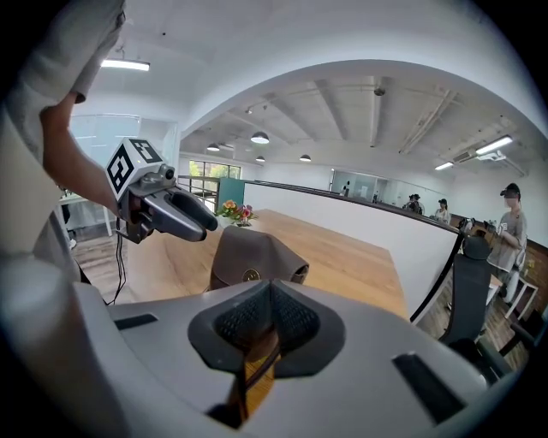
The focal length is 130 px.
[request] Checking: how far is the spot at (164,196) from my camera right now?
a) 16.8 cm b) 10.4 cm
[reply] a)
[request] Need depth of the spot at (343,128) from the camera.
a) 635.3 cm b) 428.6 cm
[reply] b)
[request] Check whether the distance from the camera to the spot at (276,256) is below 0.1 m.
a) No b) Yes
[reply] a)
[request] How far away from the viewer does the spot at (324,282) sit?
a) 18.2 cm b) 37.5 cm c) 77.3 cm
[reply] b)
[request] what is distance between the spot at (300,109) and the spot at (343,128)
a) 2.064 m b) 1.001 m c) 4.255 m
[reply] a)
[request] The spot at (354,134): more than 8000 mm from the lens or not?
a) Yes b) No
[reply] b)
